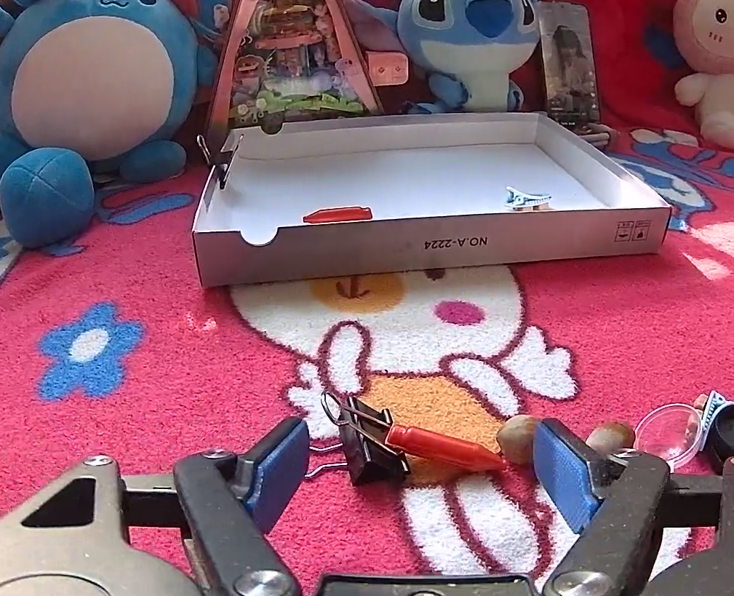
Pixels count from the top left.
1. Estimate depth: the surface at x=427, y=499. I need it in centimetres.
Looks like 18.5 cm.
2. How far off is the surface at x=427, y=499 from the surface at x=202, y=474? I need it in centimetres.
Close to 11.3 cm.
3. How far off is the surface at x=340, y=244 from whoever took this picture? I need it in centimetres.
Estimated at 29.7 cm.
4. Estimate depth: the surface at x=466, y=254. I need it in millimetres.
The surface at x=466, y=254 sits about 311 mm away.
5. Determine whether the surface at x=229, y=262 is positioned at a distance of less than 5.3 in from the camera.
no
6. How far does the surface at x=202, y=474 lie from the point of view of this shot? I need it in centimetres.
9.3 cm, roughly.
